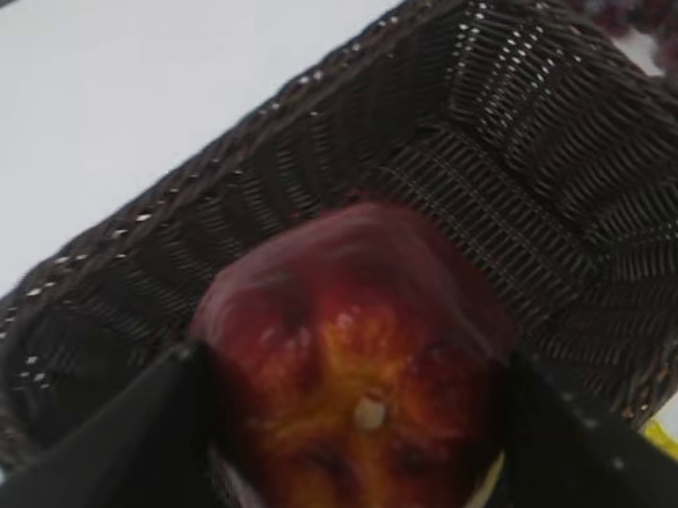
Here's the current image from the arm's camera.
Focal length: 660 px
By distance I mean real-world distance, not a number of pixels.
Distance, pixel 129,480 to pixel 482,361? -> 5.7 centimeters
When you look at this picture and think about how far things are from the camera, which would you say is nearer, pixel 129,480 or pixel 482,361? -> pixel 129,480
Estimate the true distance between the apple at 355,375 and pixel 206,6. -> 30.5 centimeters
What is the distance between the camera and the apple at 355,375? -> 10.4 centimeters
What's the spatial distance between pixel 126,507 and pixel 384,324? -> 4.4 centimeters
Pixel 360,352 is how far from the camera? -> 10.4 centimeters
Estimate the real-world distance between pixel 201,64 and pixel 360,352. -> 28.4 centimeters
